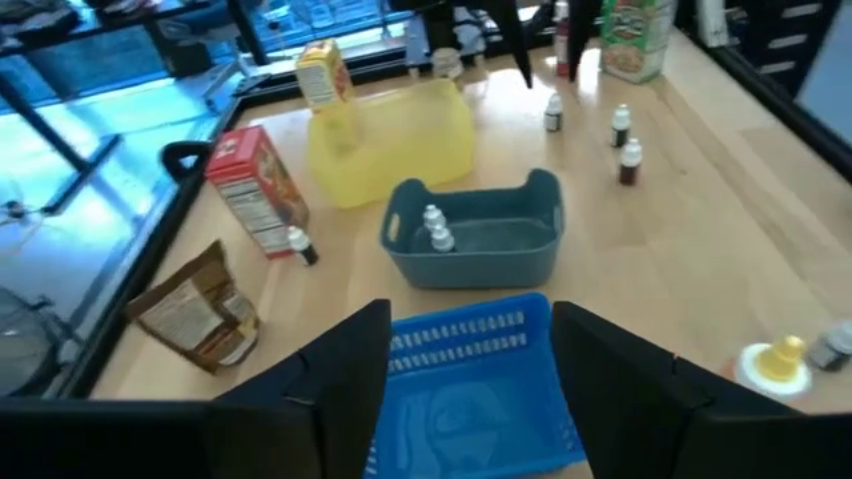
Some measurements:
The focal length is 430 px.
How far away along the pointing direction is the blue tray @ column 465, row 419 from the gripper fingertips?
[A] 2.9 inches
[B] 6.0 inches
[B] 6.0 inches
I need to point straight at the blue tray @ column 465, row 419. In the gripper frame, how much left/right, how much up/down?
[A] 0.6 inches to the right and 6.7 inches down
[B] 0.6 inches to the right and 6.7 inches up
[A] 0.6 inches to the right and 6.7 inches down
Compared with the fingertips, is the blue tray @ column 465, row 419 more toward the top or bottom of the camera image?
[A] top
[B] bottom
[B] bottom
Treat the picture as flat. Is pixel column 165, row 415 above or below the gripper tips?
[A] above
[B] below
[B] below
